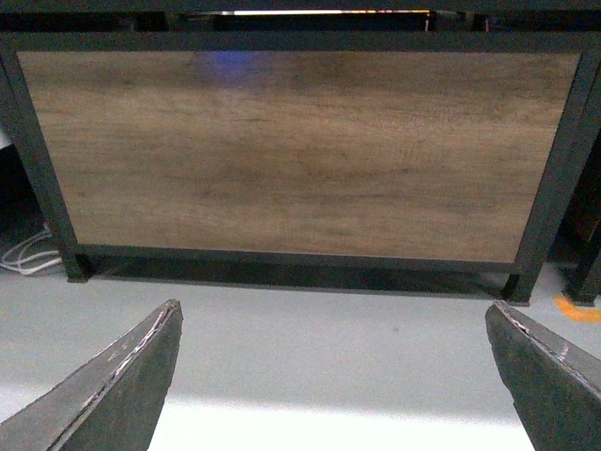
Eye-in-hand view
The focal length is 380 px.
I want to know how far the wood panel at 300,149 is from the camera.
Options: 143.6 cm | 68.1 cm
68.1 cm
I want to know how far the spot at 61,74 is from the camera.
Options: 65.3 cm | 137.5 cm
65.3 cm
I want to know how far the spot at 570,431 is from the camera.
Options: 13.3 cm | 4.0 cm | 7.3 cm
7.3 cm
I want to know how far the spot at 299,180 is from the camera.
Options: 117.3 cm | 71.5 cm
71.5 cm
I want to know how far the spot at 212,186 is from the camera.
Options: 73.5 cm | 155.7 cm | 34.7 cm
73.5 cm
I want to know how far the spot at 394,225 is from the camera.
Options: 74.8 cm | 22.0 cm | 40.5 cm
74.8 cm
